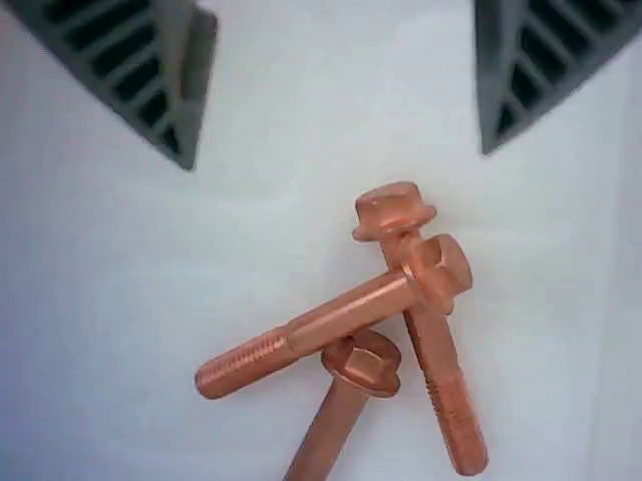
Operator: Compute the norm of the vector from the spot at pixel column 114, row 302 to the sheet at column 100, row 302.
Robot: approx 8 mm
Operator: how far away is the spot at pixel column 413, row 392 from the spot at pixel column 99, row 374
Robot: That's roughly 159 mm.
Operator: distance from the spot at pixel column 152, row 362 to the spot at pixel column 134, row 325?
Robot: Close to 22 mm.
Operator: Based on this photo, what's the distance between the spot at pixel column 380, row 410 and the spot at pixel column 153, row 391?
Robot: It comes to 114 mm.
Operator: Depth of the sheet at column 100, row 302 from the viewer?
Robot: Around 244 mm.
